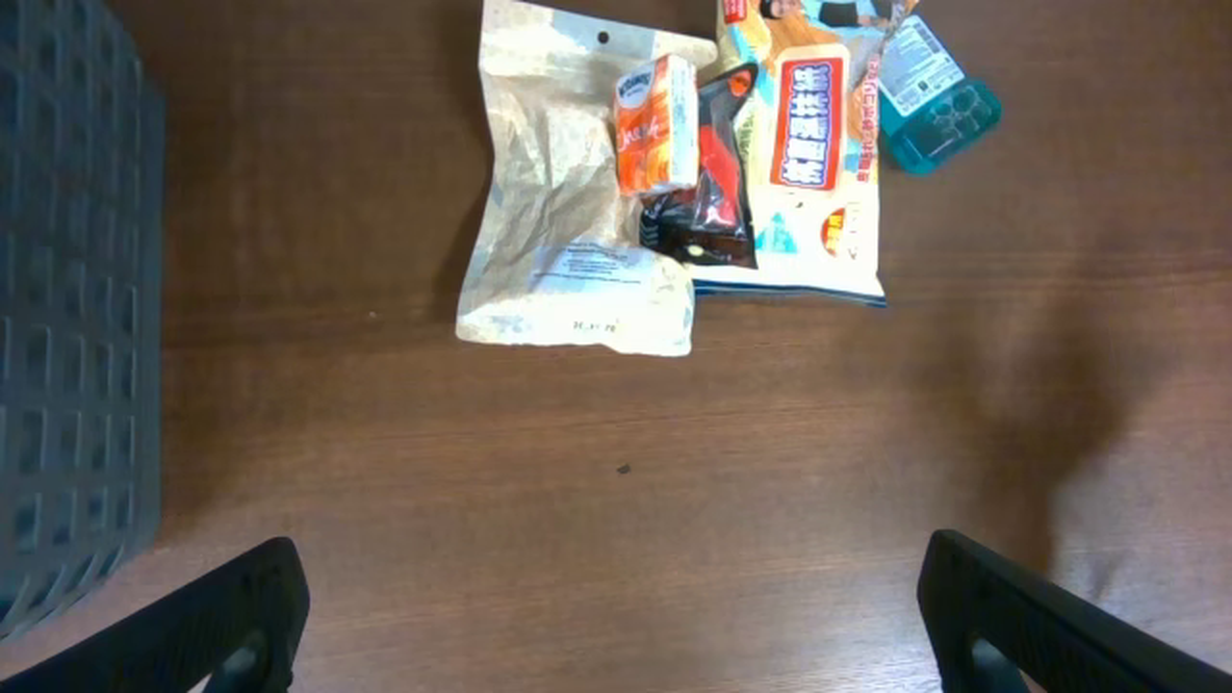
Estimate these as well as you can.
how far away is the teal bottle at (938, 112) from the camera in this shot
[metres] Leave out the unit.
0.422
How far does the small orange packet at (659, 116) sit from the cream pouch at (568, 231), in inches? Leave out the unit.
3.4
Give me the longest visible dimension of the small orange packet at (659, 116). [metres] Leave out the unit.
0.076
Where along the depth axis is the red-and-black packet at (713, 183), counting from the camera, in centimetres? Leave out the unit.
39.3
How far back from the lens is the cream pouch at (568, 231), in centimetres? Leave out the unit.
38.9
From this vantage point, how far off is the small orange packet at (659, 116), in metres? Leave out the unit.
0.367
